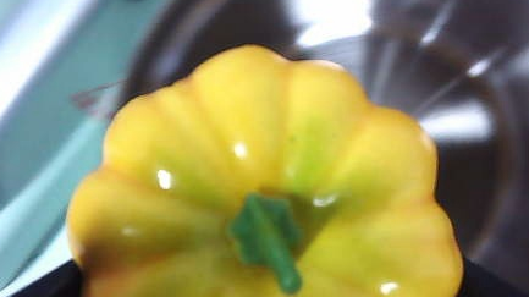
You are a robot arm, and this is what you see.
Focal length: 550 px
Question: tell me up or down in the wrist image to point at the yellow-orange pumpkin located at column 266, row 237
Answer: Up.

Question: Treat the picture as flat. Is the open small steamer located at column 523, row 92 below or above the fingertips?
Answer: Above.

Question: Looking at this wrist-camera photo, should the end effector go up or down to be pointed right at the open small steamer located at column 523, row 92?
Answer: Up.

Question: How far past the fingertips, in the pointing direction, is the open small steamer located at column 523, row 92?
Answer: ~2.7 inches.

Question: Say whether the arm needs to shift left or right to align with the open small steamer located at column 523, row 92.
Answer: Right.

